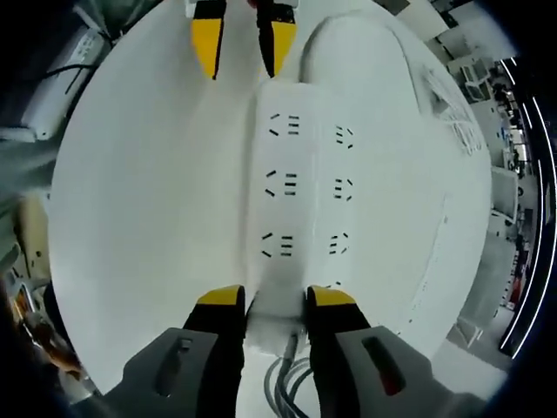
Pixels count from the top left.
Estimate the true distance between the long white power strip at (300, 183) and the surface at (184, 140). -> approximately 10.5 cm
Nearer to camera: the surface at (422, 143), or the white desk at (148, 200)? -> the white desk at (148, 200)
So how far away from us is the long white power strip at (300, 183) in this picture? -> approximately 12.9 cm
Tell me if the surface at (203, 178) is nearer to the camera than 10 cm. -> no
